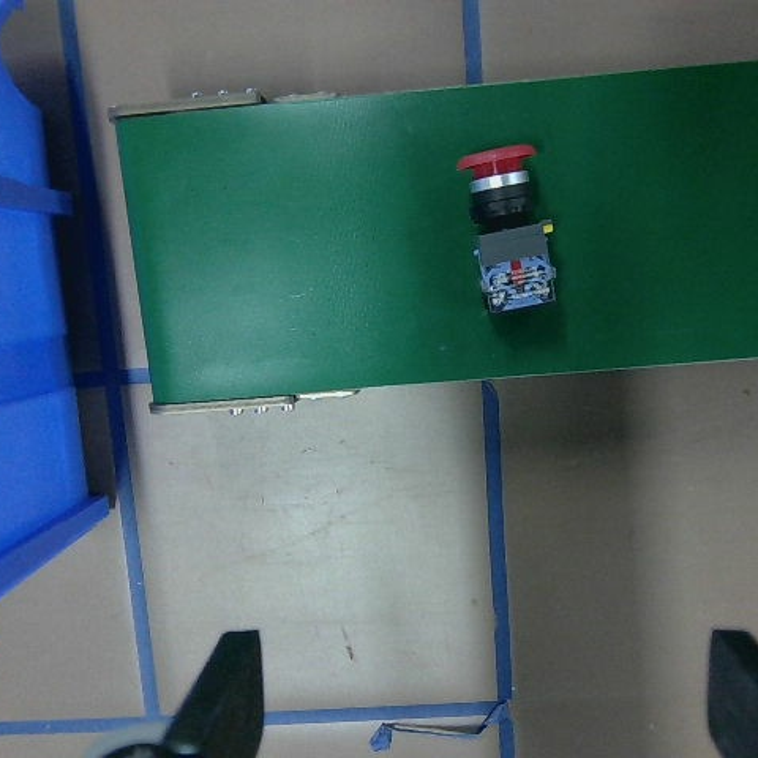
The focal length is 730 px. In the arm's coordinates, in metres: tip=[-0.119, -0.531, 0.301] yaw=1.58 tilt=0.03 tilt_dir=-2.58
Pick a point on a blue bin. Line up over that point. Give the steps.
Blue bin: at (8, 501)
Going straight down, the gripper lands at: (466, 429)
Offset right in the image ~ -0.241 m
Offset up in the image ~ -0.020 m
Image right, in the arm's axes = (cos(yaw), sin(yaw)) = (cos(1.58), sin(1.58)) = (-0.009, 1.000)
Image up, in the arm's axes = (-sin(yaw), cos(yaw)) = (-1.000, -0.009)
Move = offset right * image right + offset up * image up = -0.241 * (-0.009, 1.000) + (-0.020) * (-1.000, -0.009) = (0.022, -0.241) m
Target = tip + move = (-0.119, -0.531) + (0.022, -0.241) = (-0.097, -0.772) m
Distance to move = sqrt(0.022**2 + (-0.241)**2) = 0.242 m
Lined up before the move (within 0.02 m)? 0.242 >= 0.02, so no
